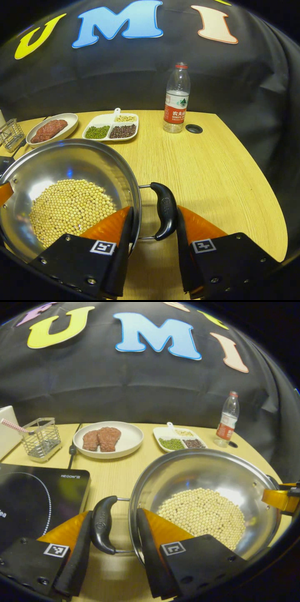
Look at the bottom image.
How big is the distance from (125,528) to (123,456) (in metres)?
0.22

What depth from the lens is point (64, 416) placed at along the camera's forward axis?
482 mm

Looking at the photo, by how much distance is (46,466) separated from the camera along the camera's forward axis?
0.948 ft

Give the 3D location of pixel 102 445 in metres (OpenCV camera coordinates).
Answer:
(-0.135, -0.020, 0.361)

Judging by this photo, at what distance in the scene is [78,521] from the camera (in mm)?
101

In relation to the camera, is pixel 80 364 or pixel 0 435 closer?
pixel 0 435

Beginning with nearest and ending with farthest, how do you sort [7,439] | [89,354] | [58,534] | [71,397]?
[58,534]
[7,439]
[89,354]
[71,397]

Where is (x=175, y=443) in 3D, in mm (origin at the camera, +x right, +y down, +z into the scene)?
(83, -31, 427)

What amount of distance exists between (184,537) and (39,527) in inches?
6.92

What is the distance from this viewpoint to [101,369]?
39.9 cm

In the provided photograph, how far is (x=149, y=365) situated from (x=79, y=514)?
56.3 cm

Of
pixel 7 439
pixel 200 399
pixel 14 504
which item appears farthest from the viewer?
pixel 200 399

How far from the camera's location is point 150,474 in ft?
0.62

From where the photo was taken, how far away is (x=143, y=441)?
0.45m

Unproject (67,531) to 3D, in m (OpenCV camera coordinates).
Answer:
(-0.064, 0.079, 0.078)

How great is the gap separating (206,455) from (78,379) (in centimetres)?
52.9

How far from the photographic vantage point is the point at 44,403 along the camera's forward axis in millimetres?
415

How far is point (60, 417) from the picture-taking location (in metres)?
0.48

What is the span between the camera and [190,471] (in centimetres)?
25.4

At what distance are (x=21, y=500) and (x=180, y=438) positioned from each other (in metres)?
0.47

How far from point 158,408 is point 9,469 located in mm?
567

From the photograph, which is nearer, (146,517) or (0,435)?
(146,517)

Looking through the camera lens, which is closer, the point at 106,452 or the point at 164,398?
the point at 106,452
